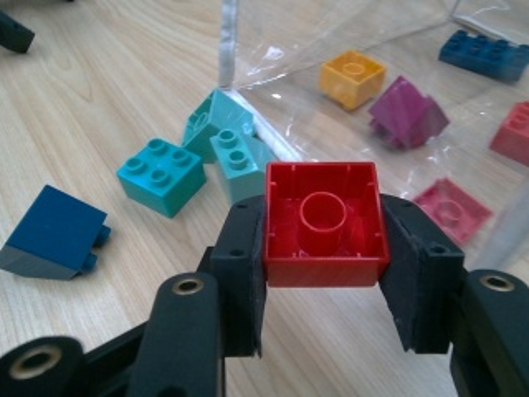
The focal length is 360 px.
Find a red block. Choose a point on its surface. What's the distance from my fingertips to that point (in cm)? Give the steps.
Where the fingertips would meet: at (320, 219), depth ~ 11.2 cm
Red block: at (324, 237), depth ~ 9.3 cm
Ahead = object depth - fingertip depth = 9.3 - 11.2 = -1.9 cm
Right of the fingertips ~ 0.0 cm
Down from the fingertips ~ 0.3 cm
Total distance = sqrt(ahead**2 + right**2 + down**2) = sqrt((-1.9)**2 + 0.0**2 + 0.3**2) = 1.9 cm
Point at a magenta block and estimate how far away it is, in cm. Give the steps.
Position in the image: (410, 119)
Edge pixels: (383, 94), (427, 137)
Apparent size = sqrt((427 - 383)**2 + (137 - 94)**2) = 62 px
Real size ~ 3.8 cm
Distance = focal length * real size / apparent size = 360 * 3.8 / 62 = 22.1 cm
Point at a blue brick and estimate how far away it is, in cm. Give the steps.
Position in the image: (45, 252)
Edge pixels: (37, 276), (76, 198)
Apparent size = sqrt((76 - 37)**2 + (276 - 198)**2) = 87 px
Real size ~ 3.8 cm
Distance = focal length * real size / apparent size = 360 * 3.8 / 87 = 15.7 cm
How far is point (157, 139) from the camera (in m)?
0.193
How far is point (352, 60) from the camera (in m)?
0.252
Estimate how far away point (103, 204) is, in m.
0.194
